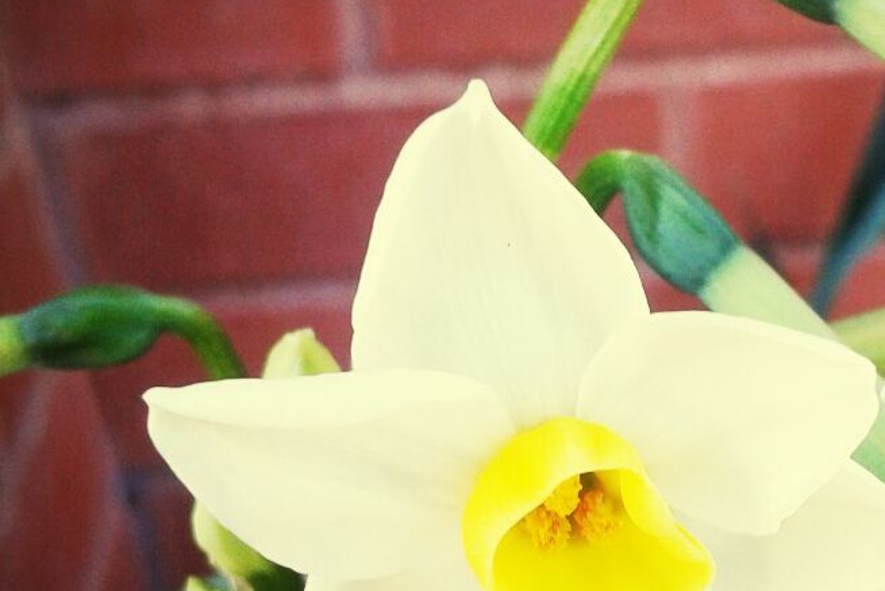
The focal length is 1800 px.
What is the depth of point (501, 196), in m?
0.101
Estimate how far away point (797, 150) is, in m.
0.231
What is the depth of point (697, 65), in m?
0.221
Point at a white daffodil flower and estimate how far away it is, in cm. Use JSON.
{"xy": [549, 479], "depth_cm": 10.4}
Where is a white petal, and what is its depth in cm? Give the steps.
Location: (329, 460)
Endpoints: (166, 460), (481, 460)
Size in pixels = 481 - 166 = 315 px
Physical size ≈ 1.8 cm
Distance from the camera = focal length × physical size / size in pixels = 1800 × 1.8 / 315 = 10.3 cm
